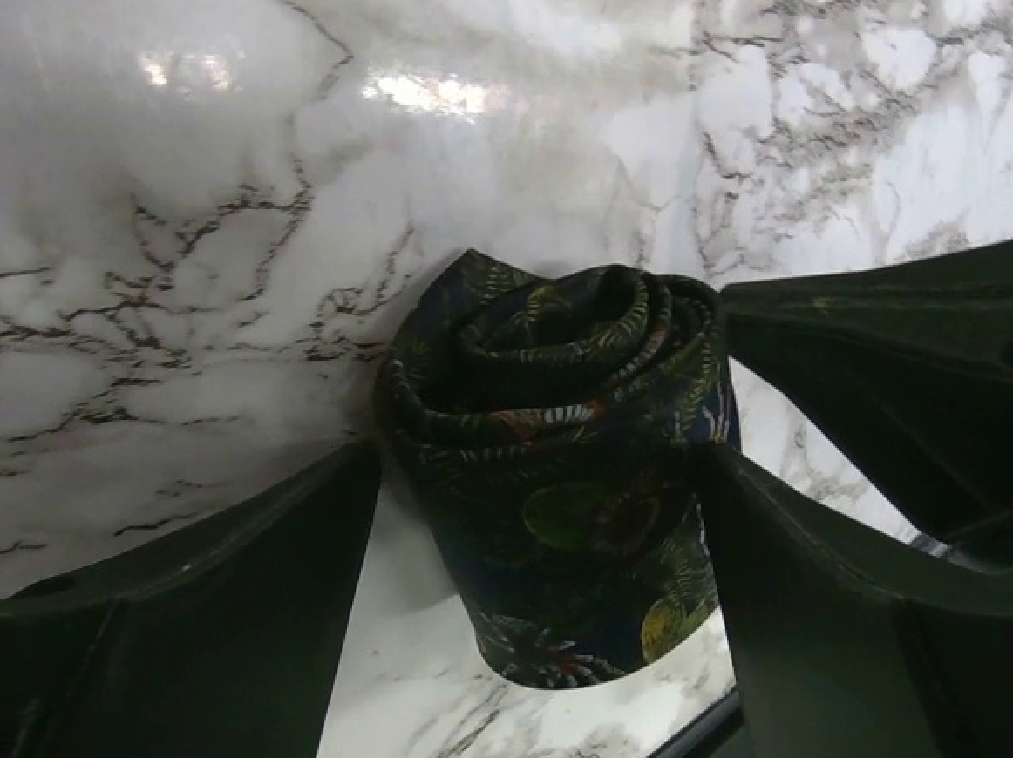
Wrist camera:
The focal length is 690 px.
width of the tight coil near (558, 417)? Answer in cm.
5.9 cm
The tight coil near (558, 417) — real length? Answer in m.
0.093 m
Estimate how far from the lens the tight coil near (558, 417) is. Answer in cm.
12.5 cm
